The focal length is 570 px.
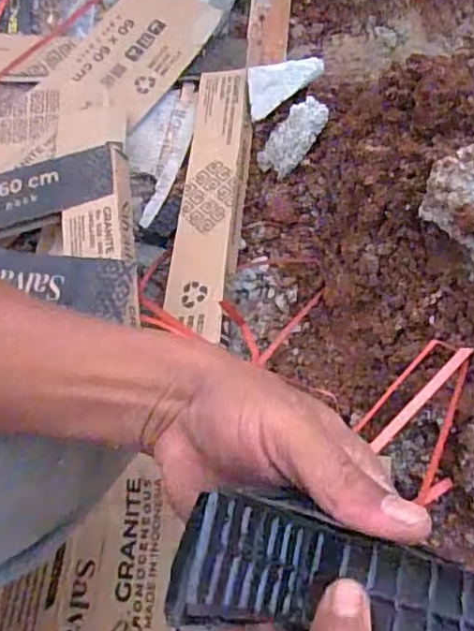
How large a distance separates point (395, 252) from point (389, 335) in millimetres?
88

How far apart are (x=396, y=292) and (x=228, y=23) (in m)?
0.570

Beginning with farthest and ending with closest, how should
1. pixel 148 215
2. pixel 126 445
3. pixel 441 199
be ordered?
pixel 148 215 → pixel 441 199 → pixel 126 445

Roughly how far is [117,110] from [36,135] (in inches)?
4.90

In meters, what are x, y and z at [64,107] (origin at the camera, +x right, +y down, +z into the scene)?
(-0.249, -0.307, 0.808)

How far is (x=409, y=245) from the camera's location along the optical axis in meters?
0.590

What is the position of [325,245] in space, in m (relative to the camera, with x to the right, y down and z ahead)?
(0.105, -0.087, 0.664)

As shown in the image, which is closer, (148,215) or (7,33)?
(148,215)

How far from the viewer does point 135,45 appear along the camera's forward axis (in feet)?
2.746

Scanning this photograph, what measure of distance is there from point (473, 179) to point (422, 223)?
3.27 inches

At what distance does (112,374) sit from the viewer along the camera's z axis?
295 mm

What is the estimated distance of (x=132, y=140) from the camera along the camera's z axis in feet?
2.639

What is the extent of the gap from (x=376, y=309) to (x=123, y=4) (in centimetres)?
64.2

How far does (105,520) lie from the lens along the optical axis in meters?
0.548

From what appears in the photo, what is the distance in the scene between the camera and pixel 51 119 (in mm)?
802

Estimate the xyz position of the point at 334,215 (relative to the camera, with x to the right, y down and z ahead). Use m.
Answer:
(0.116, -0.122, 0.661)

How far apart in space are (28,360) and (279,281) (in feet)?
1.401

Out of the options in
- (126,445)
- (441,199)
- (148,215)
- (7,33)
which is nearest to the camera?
(126,445)

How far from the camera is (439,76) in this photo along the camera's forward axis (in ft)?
1.840

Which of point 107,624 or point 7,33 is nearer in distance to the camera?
point 107,624

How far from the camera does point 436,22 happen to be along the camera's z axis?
0.832m

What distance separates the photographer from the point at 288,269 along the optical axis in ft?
2.256
